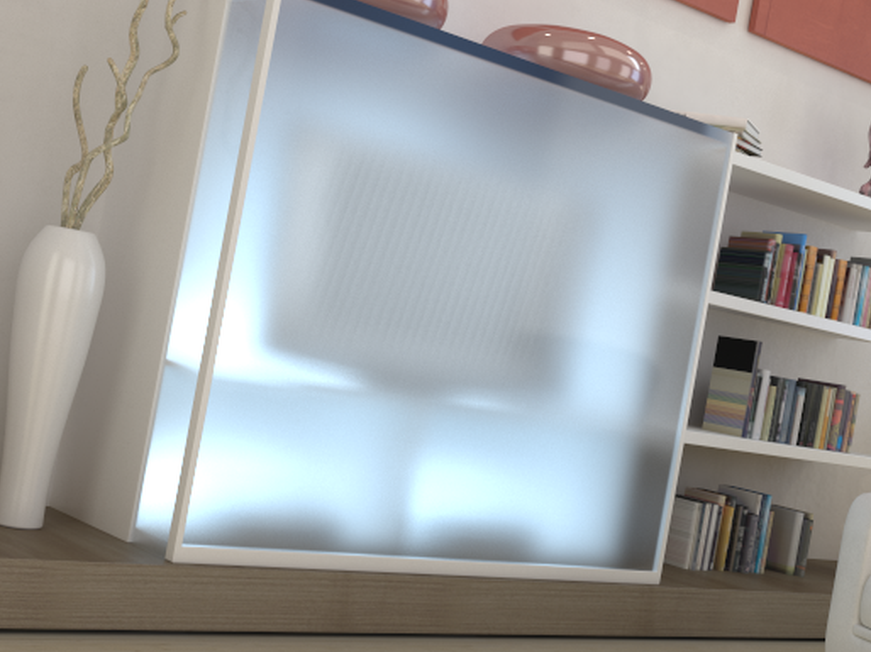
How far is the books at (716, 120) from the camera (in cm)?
517.2
